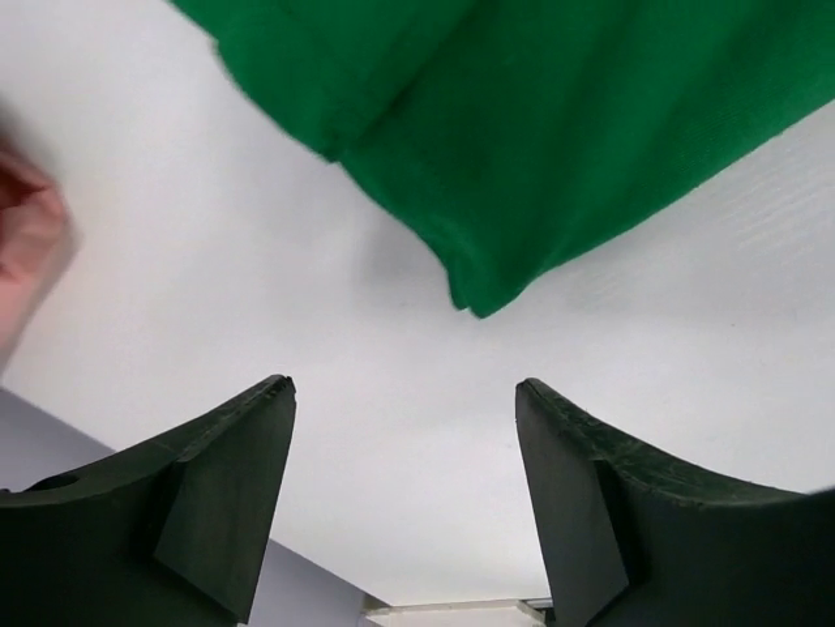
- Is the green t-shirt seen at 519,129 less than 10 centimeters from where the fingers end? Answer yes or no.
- yes
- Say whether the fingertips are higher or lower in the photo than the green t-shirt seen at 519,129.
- lower
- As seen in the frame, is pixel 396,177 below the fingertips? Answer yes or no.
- no
